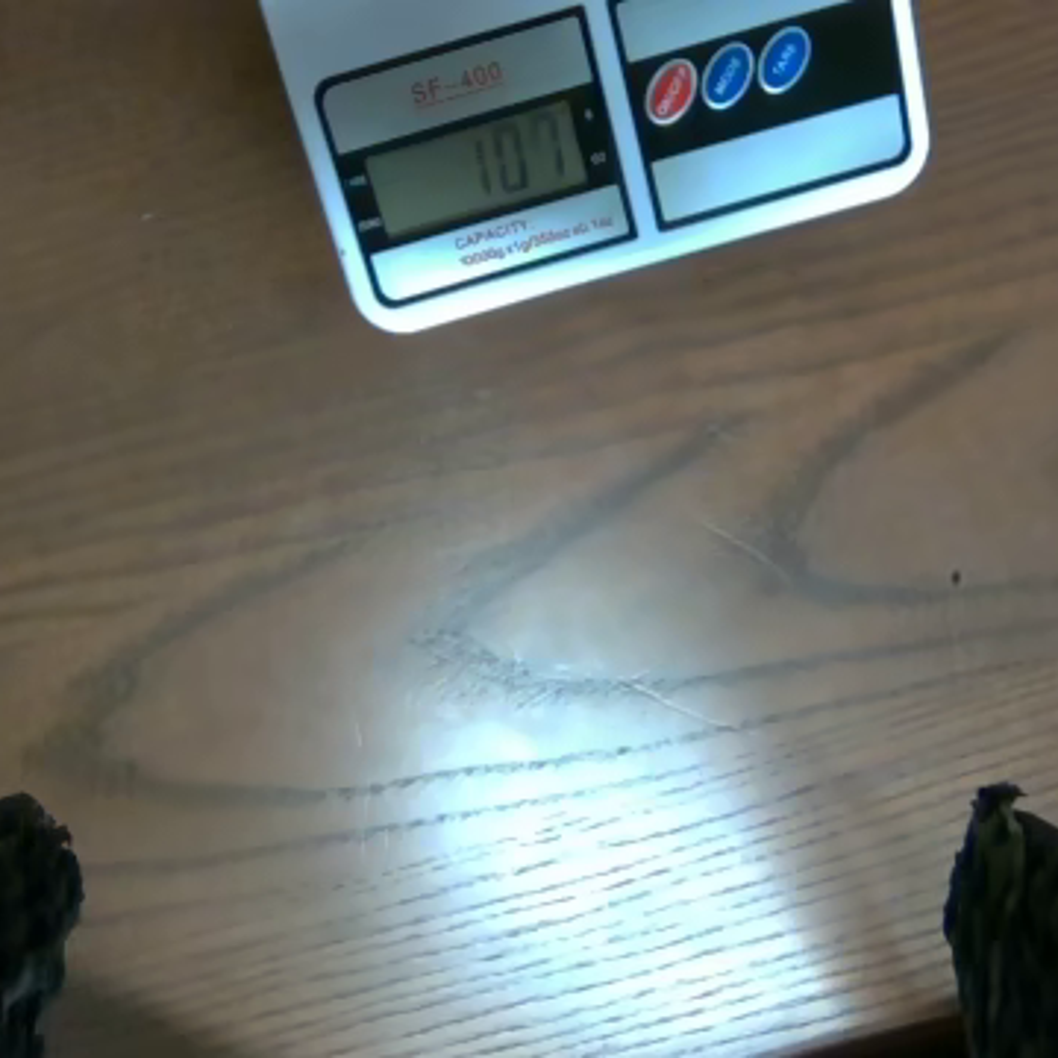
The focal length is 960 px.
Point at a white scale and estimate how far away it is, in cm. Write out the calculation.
Position in the image: (551, 145)
Opposite edges: (312, 166), (921, 166)
Size in pixels = 921 − 312 = 609 px
Real size ≈ 15.3 cm
Distance = focal length × real size ÷ size in pixels = 960 × 15.3 ÷ 609 = 24.1 cm
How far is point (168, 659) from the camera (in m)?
0.269
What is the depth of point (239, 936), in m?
0.284
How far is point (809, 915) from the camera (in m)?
0.290
